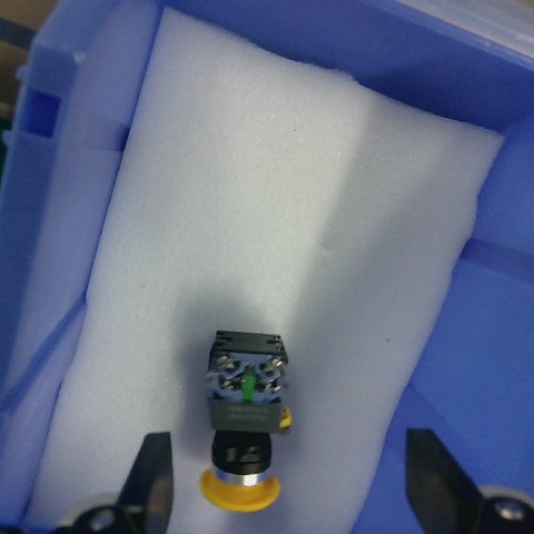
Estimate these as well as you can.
Along the gripper's pointing direction, the blue bin at (505, 383) lies ahead of the fingertips by 53mm.
The arm's lateral step to align the jaws with the blue bin at (505, 383) is 93mm right.
To line the gripper up with the blue bin at (505, 383) in its own frame, it must move 5mm up.
